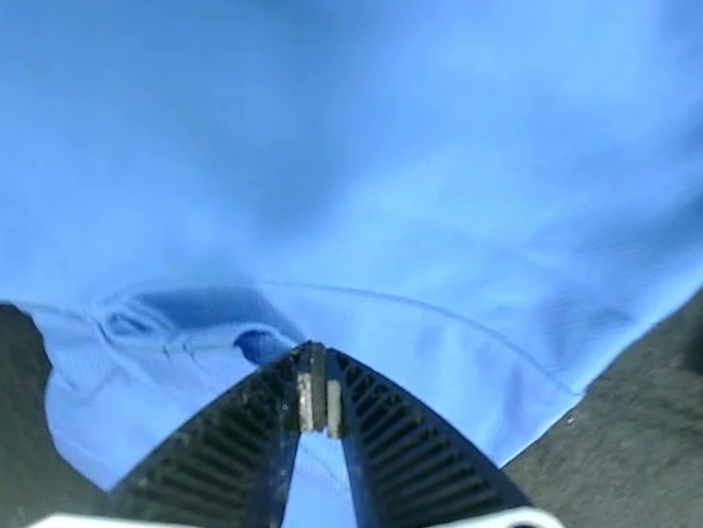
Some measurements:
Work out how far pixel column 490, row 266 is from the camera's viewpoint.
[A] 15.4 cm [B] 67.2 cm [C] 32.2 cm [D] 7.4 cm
[A]
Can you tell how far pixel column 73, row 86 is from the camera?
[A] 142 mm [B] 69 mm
[A]
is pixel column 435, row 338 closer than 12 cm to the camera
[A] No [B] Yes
[A]
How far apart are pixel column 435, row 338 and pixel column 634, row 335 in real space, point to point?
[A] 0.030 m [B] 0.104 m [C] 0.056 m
[C]
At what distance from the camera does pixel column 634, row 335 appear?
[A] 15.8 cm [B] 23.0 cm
[A]
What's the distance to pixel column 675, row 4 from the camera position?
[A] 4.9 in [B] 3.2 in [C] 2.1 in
[A]
